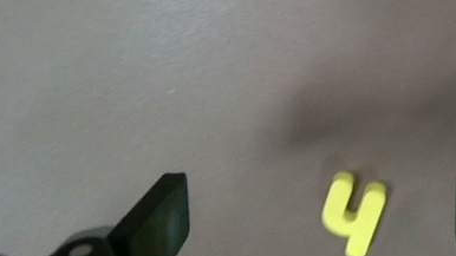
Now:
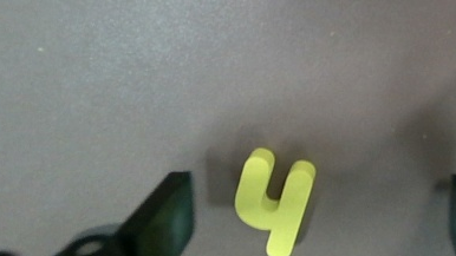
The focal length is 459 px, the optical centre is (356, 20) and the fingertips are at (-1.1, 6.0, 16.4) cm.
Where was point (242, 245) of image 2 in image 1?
[325, 249]
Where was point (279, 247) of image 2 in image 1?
[356, 250]
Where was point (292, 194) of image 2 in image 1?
[368, 208]
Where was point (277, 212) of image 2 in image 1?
[355, 222]
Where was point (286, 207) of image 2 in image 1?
[363, 217]
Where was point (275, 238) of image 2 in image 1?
[353, 243]
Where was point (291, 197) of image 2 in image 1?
[367, 210]
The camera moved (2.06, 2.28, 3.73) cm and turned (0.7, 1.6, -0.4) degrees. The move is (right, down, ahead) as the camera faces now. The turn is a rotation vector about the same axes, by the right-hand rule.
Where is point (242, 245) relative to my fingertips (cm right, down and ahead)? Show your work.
Match in image 1: (325, 249)
Lens distortion: small
With the camera's turn undone = (325, 249) rotated by (-0.7, -1.6, 0.4) degrees = (310, 256)
Parallax in x = 310 - 242 = 68 px
Pixels from centre = 310 - 356 = -46 px
Depth = (focal length × move right - pixels from centre × move ahead) / parallax = (459 × 2.06 - (-46) × 3.73) / 68 = (945.54 - (-171.58)) / 68 = 1117.12 / 68 = 16.4 cm
Right of the camera = (x - centre x) × depth / focal length = (242 - 356) × 16.4 / 459 = -4.1 cm
Down from the camera = (y - centre y) × depth / focal length = (245 - 20) × 16.4 / 459 = 8.0 cm
Offset = (right, down, depth) - fingertips = (-4.1, 8.0, 16.4) - (-1.1, 6.0, 16.4) = (-3.0, 2.0, 0.0) cm
Between the fingers? no
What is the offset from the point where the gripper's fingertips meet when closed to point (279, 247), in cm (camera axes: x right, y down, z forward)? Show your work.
Match in image 1: (356, 250)
Lens distortion: small
With the camera's turn undone = (356, 250) rotated by (-0.7, -1.6, 0.4) degrees = (342, 257)
Parallax in x = 342 - 279 = 63 px
Pixels from centre = 342 - 356 = -14 px
Depth = (focal length × move right - pixels from centre × move ahead) / parallax = (459 × 2.06 - (-14) × 3.73) / 63 = (945.54 - (-52.22)) / 63 = 997.76 / 63 = 15.8 cm
Right of the camera = (x - centre x) × depth / focal length = (279 - 356) × 15.8 / 459 = -2.7 cm
Down from the camera = (y - centre y) × depth / focal length = (247 - 20) × 15.8 / 459 = 7.8 cm
Offset = (right, down, depth) - fingertips = (-2.7, 7.8, 15.8) - (-1.1, 6.0, 16.4) = (-1.6, 1.8, -0.6) cm
Between the fingers? no
